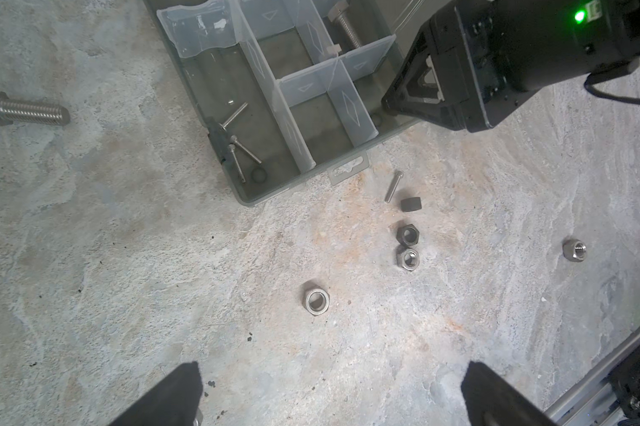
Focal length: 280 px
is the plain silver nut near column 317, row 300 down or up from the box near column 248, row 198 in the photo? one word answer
down
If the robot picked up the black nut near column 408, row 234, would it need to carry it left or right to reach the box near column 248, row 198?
left
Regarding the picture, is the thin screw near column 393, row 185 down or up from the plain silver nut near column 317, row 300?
up
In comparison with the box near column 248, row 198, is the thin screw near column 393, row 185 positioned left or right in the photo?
right
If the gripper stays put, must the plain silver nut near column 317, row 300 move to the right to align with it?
Yes.
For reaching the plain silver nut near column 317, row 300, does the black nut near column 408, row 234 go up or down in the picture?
down
